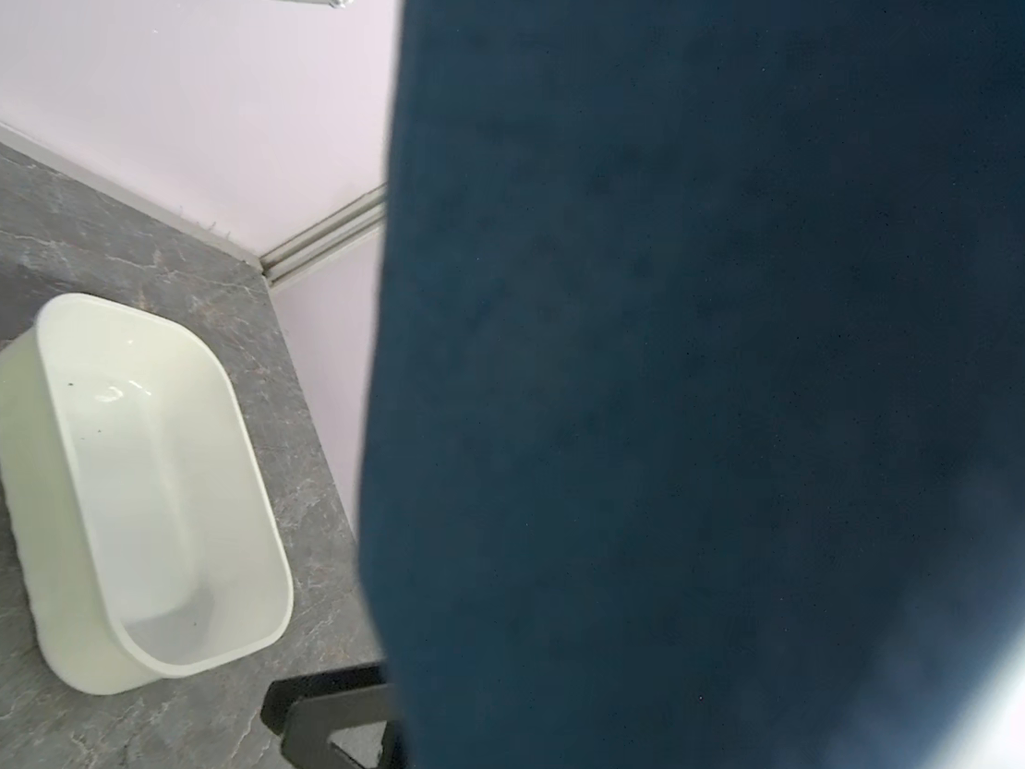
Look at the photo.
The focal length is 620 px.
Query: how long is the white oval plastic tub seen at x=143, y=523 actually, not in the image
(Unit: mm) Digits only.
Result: 248
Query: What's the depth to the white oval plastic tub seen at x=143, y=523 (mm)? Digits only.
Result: 463
